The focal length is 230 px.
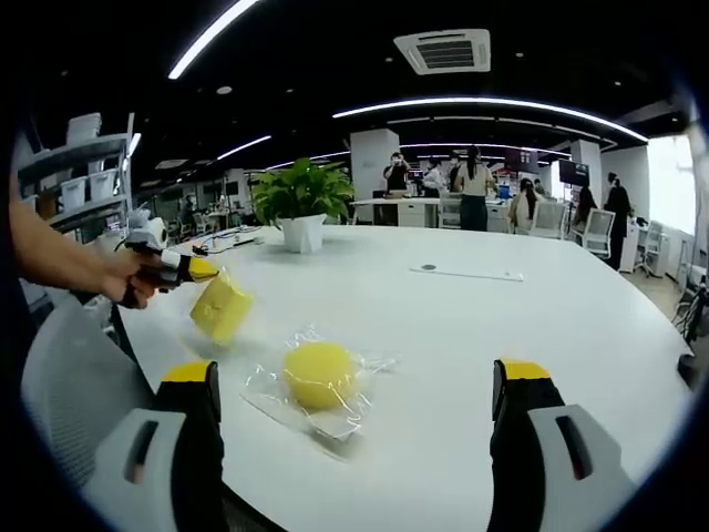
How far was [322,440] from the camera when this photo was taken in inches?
6.57

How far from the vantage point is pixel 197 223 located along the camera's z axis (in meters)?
4.787

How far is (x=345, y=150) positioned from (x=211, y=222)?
382.4 cm

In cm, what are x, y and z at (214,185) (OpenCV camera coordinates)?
(-390.7, -207.5, 529.9)

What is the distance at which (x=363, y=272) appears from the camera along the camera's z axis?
600 millimetres

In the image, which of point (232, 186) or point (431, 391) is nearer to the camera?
point (431, 391)

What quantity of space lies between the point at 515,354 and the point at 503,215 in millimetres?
2993

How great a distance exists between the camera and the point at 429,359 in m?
0.268

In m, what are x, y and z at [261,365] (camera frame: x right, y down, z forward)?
(-0.128, 0.140, 0.273)

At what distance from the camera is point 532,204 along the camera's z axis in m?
1.918

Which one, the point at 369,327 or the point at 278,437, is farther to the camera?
the point at 369,327

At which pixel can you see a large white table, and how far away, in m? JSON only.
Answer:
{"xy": [464, 321], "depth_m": 0.338}

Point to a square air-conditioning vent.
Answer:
(450, 51)

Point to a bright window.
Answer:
(670, 177)

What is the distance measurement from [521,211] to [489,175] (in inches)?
23.41

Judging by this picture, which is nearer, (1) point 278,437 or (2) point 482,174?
(1) point 278,437

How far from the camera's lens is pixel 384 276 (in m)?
0.557

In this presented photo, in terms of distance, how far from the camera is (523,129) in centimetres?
394.8

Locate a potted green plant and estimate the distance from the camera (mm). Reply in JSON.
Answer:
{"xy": [301, 205], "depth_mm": 745}

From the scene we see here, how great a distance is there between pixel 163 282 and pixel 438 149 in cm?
637.3

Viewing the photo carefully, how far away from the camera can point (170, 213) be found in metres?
4.666
